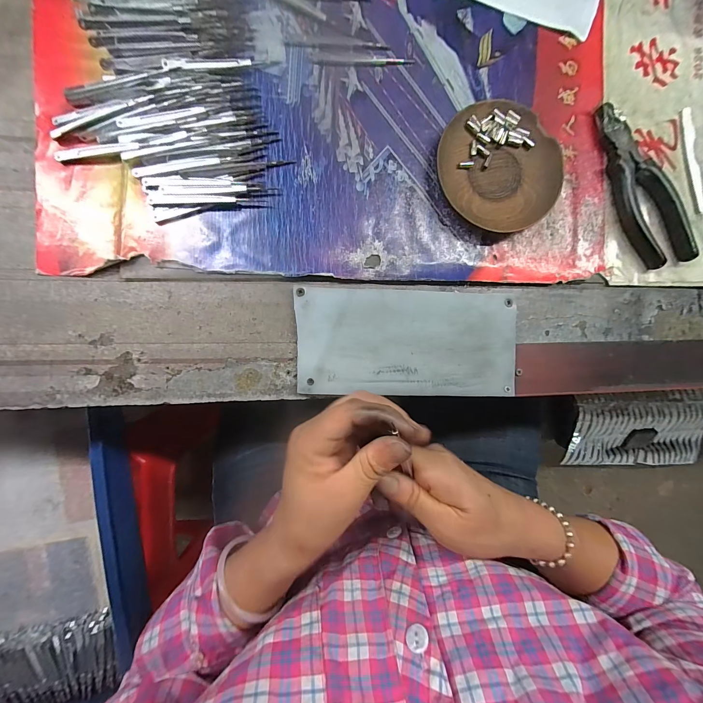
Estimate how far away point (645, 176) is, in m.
0.29
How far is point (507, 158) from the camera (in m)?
0.27
